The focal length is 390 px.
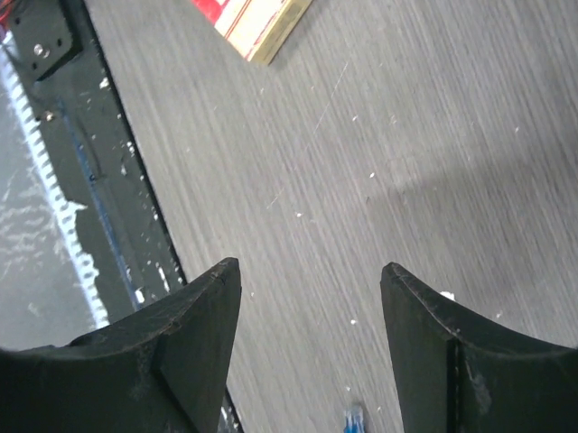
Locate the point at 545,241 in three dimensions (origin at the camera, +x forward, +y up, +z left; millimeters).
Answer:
(186, -12, -129)

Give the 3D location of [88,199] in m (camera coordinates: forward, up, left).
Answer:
(0.355, 0.015, 0.175)

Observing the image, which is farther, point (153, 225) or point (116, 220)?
point (116, 220)

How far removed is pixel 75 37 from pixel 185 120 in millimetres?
125

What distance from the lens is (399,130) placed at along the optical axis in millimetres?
213

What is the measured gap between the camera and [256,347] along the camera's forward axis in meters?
0.293

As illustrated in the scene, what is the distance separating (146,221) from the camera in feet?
1.072

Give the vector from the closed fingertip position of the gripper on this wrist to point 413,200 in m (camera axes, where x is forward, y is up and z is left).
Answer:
(0.067, 0.029, -0.062)

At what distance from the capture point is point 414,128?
0.209 meters

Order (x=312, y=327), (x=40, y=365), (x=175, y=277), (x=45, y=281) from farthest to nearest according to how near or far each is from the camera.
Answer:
1. (x=45, y=281)
2. (x=175, y=277)
3. (x=312, y=327)
4. (x=40, y=365)

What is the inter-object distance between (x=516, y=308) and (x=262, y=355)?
17.7 cm

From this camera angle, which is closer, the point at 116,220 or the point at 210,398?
the point at 210,398

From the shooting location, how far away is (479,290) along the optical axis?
0.206 meters

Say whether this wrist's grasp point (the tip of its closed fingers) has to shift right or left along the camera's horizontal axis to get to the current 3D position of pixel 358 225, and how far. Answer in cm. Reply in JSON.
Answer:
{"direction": "right", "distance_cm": 3.4}

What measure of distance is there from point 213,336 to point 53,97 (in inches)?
13.22

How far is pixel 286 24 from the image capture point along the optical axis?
227 mm

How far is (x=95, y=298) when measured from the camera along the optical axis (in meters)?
0.376

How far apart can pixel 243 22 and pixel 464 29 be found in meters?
0.121

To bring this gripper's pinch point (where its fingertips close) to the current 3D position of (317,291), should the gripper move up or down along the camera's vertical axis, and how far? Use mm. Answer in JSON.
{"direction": "down", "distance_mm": 30}

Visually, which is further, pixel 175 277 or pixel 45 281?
pixel 45 281

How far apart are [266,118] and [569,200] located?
177mm

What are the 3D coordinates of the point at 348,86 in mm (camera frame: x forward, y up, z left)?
(224, 75, -34)

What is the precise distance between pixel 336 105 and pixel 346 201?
0.188 ft

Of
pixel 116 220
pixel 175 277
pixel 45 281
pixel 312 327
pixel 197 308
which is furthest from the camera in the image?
pixel 45 281

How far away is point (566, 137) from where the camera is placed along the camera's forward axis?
0.571ft

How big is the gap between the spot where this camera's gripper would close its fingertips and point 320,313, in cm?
12.0

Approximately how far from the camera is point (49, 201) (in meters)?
0.385
